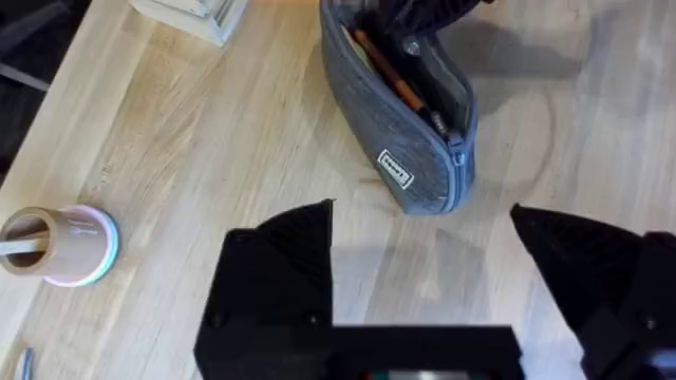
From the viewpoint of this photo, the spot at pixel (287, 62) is 418 mm away.
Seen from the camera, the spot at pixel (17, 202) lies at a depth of 404 mm.
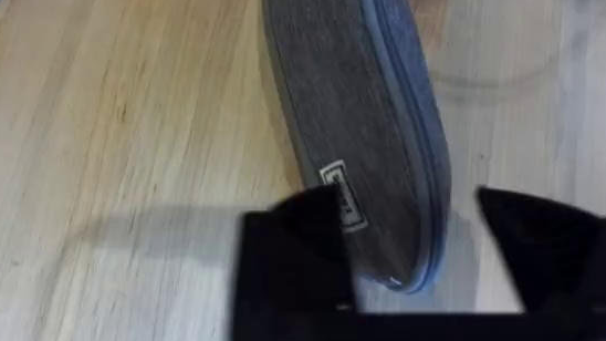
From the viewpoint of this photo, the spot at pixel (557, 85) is 288 mm away.
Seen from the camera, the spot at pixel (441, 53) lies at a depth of 281 mm.
